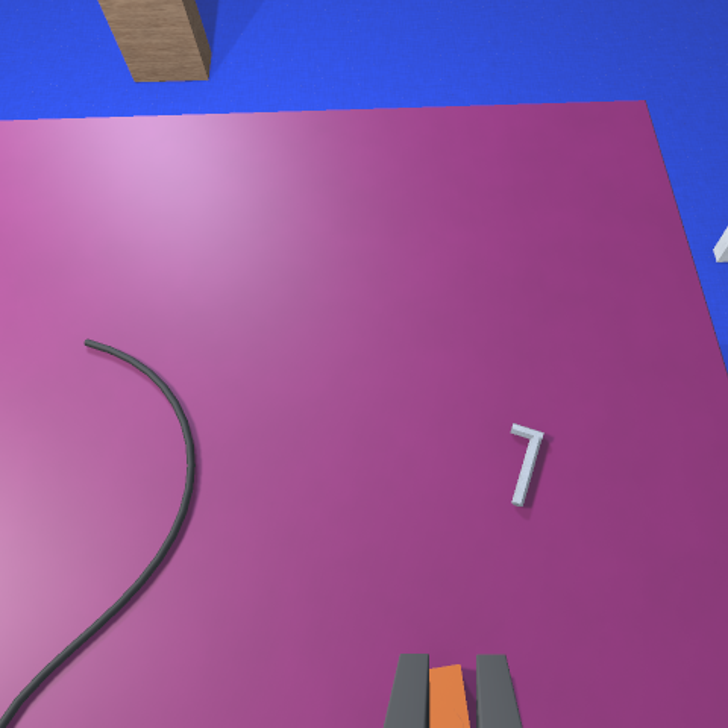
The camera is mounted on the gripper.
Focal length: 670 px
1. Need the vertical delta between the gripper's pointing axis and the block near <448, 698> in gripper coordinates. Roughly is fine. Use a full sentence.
The gripper-frame vertical offset from the gripper line to the block near <448, 698> comes out to 0.15m down.
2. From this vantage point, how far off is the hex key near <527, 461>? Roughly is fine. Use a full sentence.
Along the camera's viewing axis, the hex key near <527, 461> is 0.44m out.
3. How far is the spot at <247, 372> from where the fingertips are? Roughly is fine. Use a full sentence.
The gap between the jaw tips and the spot at <247, 372> is about 0.36m.
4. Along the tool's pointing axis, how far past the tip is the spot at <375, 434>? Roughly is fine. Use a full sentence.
Only counting the approach direction, the spot at <375, 434> is forward of the fingertip plane by 0.30m.
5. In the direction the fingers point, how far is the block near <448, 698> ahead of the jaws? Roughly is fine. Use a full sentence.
The remaining forward travel before the fingers are even with the block near <448, 698> is 0.18m.
